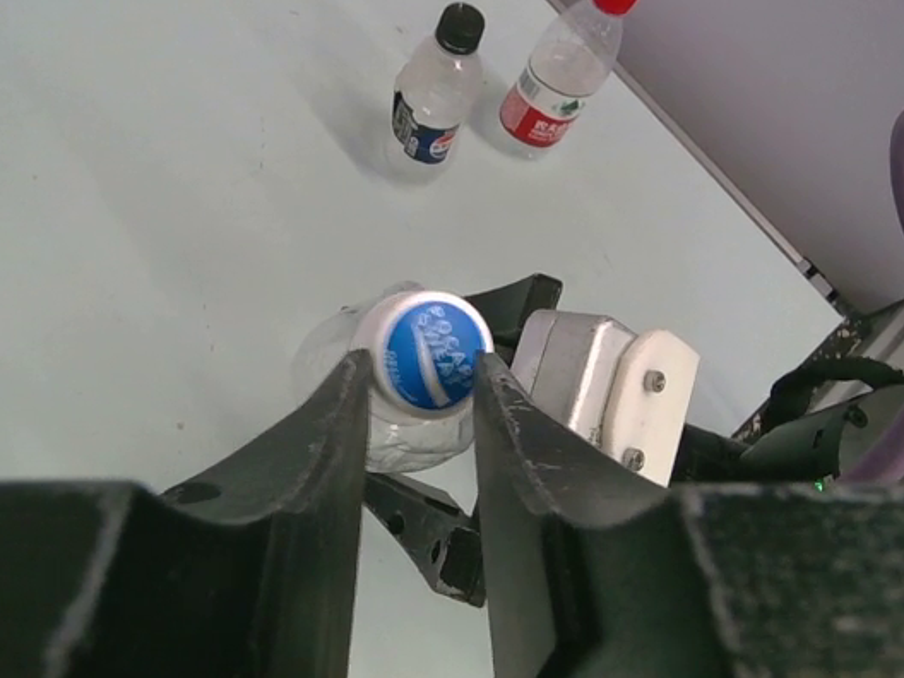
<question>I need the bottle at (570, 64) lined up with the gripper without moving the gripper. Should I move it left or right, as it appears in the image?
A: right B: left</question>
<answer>B</answer>
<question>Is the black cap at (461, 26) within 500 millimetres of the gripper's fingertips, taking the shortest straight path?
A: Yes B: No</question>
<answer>A</answer>
